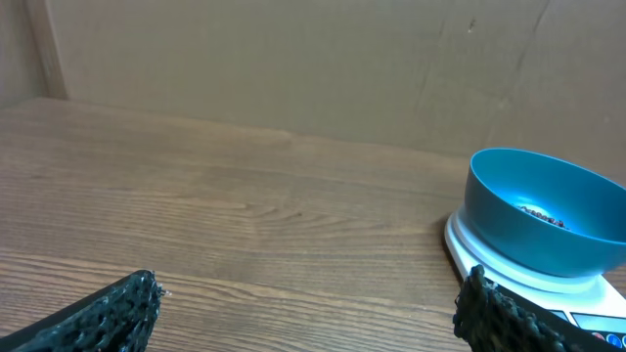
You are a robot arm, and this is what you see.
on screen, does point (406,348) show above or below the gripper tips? Below.
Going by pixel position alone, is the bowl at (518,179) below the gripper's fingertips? No.
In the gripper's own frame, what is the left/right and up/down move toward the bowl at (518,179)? Right by 256 mm, down by 105 mm.
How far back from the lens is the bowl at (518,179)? 395 mm.
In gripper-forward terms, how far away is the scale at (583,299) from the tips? 146 mm.
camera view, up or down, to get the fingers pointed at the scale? Down.
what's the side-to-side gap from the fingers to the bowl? Right by 256 mm.
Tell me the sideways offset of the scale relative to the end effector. Right by 255 mm.
